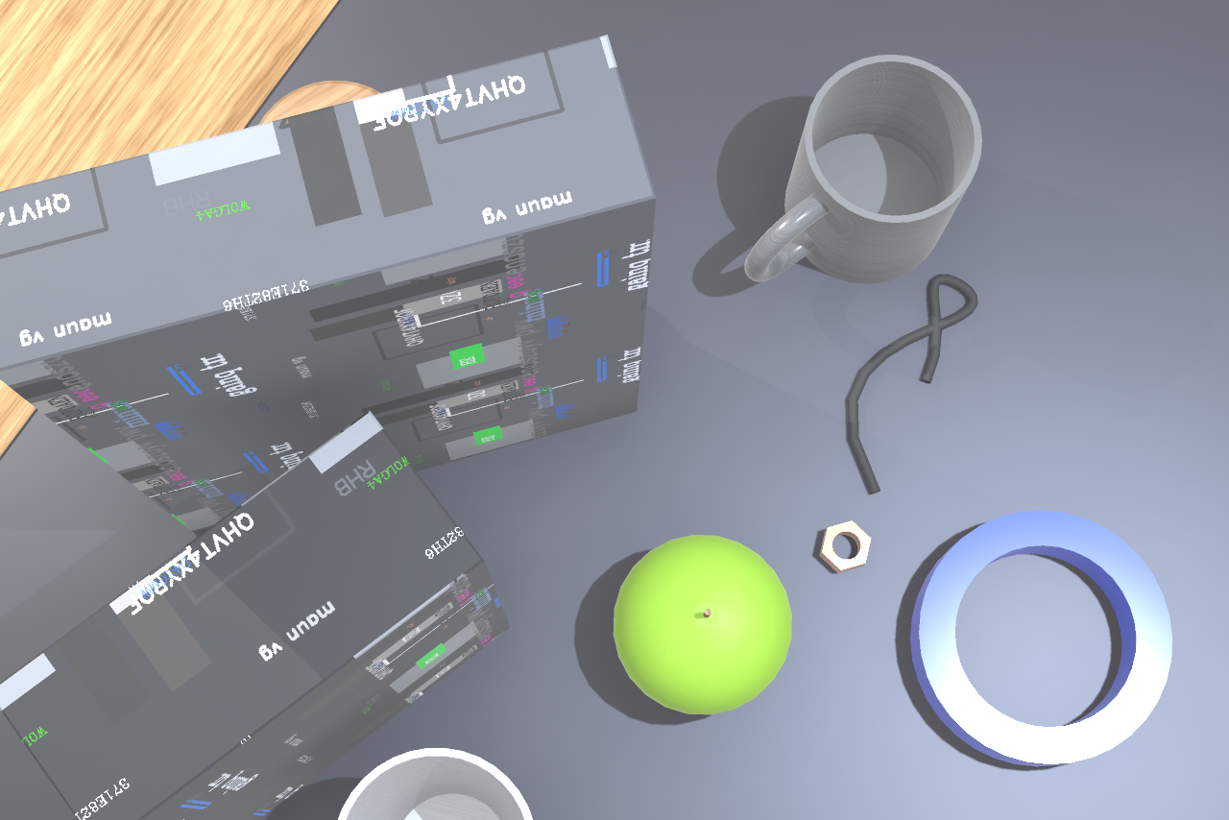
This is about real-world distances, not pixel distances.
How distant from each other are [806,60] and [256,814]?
16.27 inches

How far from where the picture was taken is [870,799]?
85.3cm

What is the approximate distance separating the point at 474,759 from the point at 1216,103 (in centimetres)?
45.5

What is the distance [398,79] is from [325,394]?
0.837 ft

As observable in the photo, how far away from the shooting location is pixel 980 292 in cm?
90.1

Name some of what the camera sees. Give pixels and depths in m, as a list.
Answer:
- mug (880, 165): 0.909 m

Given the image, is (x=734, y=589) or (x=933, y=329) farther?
(x=933, y=329)

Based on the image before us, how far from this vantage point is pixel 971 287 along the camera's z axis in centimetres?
89.7

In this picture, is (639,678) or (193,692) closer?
(193,692)

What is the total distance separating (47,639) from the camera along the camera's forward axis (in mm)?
864

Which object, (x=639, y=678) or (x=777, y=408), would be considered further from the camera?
(x=777, y=408)

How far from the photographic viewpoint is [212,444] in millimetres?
735

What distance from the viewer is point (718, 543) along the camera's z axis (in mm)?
822

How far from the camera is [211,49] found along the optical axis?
5.960 ft

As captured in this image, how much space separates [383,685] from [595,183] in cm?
24.7

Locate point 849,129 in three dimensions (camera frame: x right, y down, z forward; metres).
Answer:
(0.105, -0.126, 0.904)

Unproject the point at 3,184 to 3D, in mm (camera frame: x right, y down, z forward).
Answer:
(-542, -200, 1788)

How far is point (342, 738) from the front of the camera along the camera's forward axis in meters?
0.808
